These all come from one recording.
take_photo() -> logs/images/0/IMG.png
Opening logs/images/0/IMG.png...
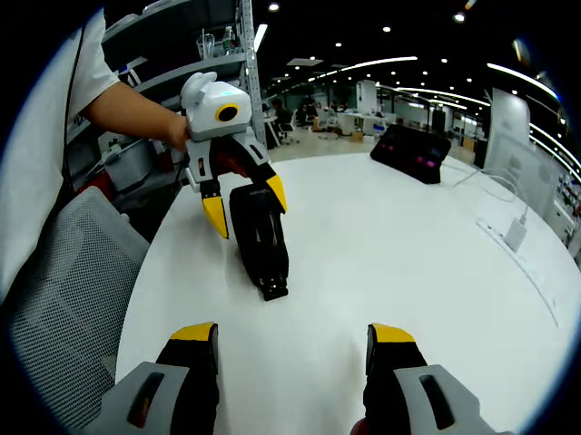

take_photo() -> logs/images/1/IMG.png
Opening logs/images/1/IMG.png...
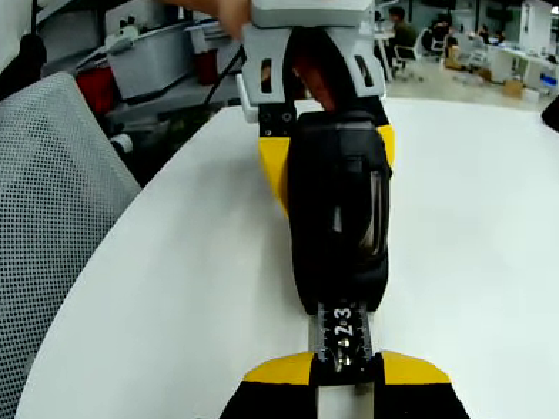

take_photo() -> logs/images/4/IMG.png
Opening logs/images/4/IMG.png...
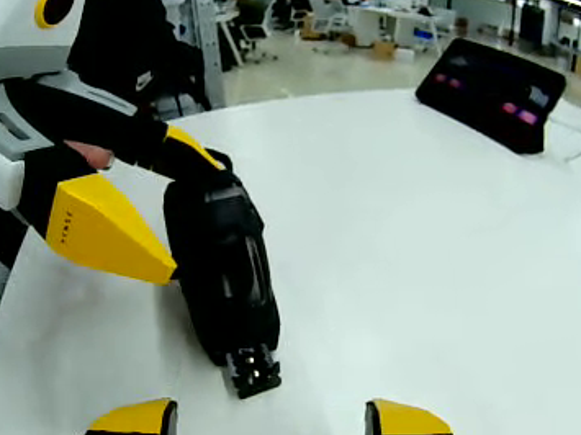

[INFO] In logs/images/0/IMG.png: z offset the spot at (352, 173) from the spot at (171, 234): 13.3cm
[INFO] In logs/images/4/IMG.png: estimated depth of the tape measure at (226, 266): 15.2cm
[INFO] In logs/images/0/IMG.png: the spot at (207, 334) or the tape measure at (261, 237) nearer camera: The spot at (207, 334)
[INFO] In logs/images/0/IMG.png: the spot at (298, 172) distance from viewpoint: 43.7cm
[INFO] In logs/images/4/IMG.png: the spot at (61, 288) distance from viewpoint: 22.4cm
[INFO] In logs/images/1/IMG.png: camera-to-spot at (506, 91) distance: 268.3cm
